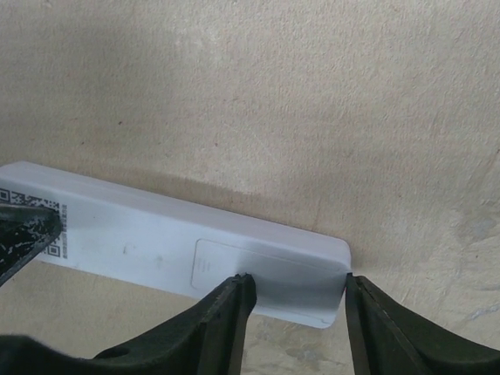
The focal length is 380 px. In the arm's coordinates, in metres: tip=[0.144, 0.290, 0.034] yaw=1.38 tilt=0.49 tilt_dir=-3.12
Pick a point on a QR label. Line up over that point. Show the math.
QR label: pixel (31, 201)
Spot straight below the gripper: (298, 277)
Error right in the picture ≈ -0.104 m
Error up in the picture ≈ 0.030 m
Picture right, in the arm's axes = (cos(yaw), sin(yaw)) = (cos(1.38), sin(1.38)) = (0.190, 0.982)
Picture up, in the arm's axes = (-sin(yaw), cos(yaw)) = (-0.982, 0.190)
Move = error right · picture right + error up · picture up = -0.104 · (0.190, 0.982) + 0.030 · (-0.982, 0.190) = (-0.049, -0.096) m
New position = tip + move = (0.144, 0.290) + (-0.049, -0.096) = (0.095, 0.194) m
Distance to move = √((-0.049)² + (-0.096)²) = 0.108 m
Already lined up (within 0.02 m)? 0.108 ≥ 0.02, so no
